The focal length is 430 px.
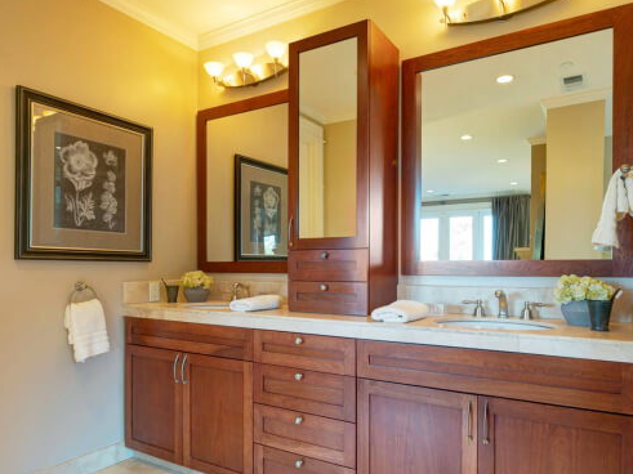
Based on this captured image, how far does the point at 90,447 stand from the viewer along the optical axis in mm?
2472

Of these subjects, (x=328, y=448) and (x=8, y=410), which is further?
(x=8, y=410)

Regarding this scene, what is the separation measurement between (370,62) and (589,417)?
173 centimetres

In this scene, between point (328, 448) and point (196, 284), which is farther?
point (196, 284)

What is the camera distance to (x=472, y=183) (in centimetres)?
207

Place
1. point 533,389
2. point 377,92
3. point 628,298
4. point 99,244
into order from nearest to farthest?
point 533,389 < point 628,298 < point 377,92 < point 99,244

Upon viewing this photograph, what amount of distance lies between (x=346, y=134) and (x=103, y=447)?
2.24 meters

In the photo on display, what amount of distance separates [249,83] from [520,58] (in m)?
1.69

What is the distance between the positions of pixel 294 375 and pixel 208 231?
1464mm

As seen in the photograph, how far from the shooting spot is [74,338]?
2347 mm

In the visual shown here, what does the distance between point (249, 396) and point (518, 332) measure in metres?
1.28

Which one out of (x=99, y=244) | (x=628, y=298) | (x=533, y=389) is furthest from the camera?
(x=99, y=244)

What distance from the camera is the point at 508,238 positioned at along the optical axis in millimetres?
1958

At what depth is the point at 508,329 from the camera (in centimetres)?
181

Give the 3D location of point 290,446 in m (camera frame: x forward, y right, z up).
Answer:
(1.92, -0.11, -0.95)

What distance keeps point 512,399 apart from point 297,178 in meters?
1.46

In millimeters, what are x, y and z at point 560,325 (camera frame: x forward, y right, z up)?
(1682, 1001, -363)

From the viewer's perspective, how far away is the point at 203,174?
10.1 ft

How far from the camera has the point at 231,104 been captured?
117 inches

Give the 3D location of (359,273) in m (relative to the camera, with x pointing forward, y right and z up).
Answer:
(2.04, 0.21, -0.18)

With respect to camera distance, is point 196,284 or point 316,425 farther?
point 196,284

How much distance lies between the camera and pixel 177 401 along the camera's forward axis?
92.3 inches

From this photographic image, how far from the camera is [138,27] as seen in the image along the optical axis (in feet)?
9.15
